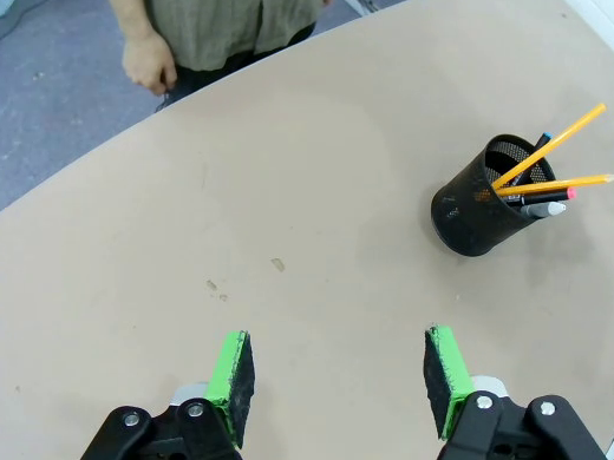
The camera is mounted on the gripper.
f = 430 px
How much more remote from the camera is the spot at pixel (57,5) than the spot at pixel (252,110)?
Looks like 113 cm.
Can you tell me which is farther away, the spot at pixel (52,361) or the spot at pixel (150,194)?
The spot at pixel (150,194) is deeper.
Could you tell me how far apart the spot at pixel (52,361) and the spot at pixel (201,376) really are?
Close to 13 cm.
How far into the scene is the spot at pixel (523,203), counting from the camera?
It's about 34 cm away.
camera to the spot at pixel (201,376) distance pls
It's 32 cm away.
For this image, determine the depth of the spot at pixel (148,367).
Approximately 31 cm.
